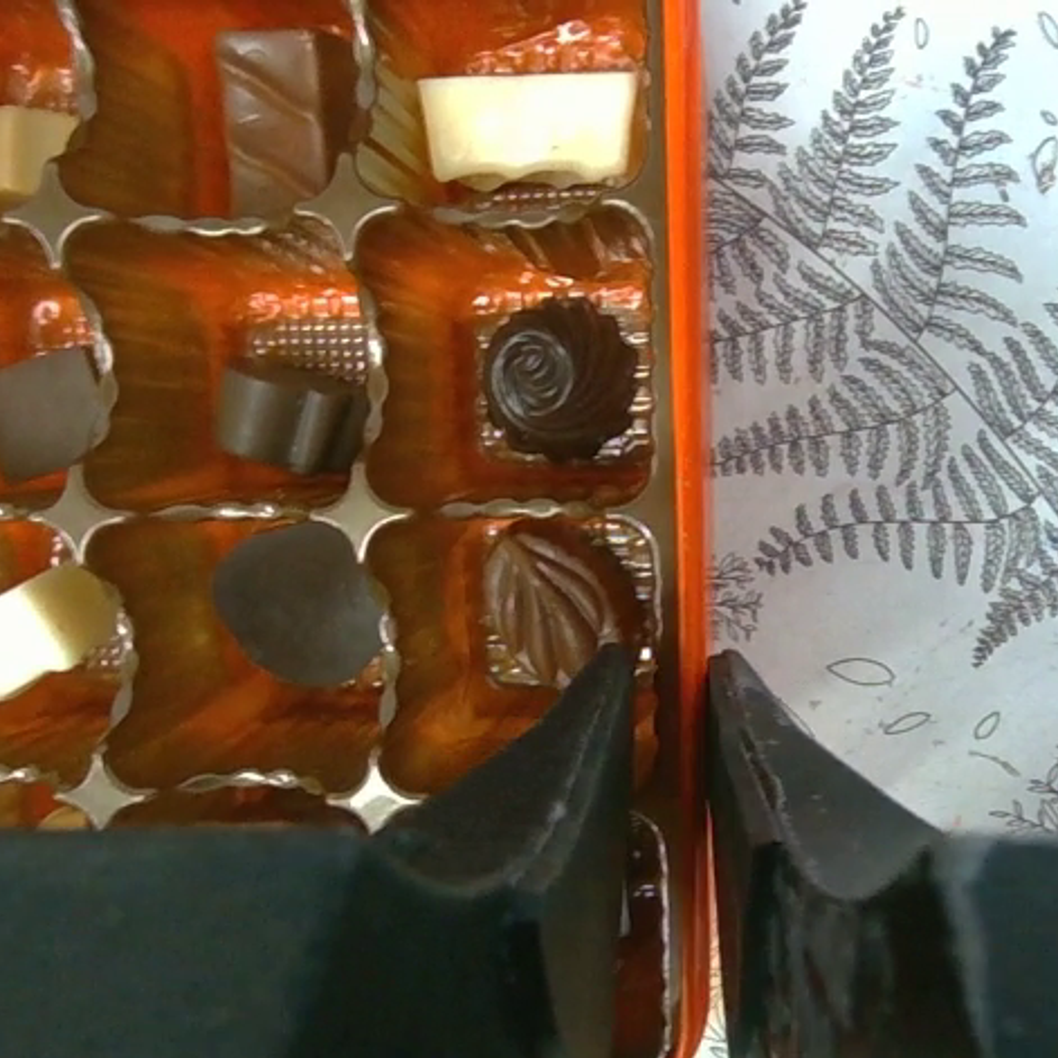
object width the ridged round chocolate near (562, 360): 26 millimetres
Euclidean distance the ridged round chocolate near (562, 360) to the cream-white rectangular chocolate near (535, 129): 37 millimetres
